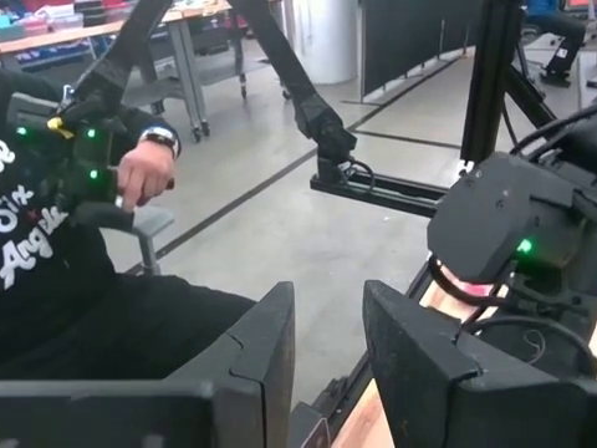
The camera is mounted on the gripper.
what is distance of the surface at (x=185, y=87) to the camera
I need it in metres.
Around 3.35m.
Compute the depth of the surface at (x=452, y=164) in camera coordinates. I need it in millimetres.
The camera is 2666mm from the surface at (x=452, y=164).
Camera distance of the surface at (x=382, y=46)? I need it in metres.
Roughly 3.99m.
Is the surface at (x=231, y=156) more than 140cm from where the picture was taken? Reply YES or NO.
YES
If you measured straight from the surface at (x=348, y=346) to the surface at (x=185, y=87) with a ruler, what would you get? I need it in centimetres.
I'd say 269cm.
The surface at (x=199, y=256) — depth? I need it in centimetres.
It's about 205cm away.
